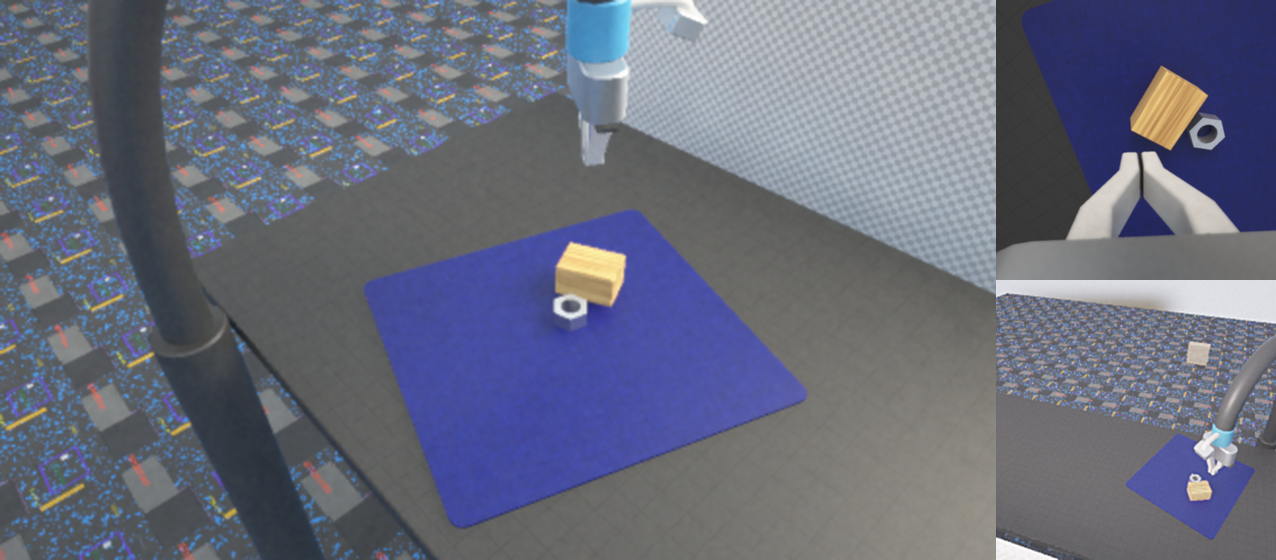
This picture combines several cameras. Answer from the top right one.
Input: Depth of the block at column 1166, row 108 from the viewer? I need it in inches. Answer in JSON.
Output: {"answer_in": 10.6}
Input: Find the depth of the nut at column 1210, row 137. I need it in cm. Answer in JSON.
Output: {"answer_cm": 32.2}
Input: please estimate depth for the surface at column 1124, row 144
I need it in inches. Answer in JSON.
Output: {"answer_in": 13.1}
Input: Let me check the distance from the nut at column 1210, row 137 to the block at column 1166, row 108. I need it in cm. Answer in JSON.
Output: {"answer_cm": 8.6}
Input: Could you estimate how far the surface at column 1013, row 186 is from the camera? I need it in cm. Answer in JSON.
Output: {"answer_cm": 35.4}
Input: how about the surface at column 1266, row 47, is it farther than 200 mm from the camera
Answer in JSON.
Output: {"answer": true}
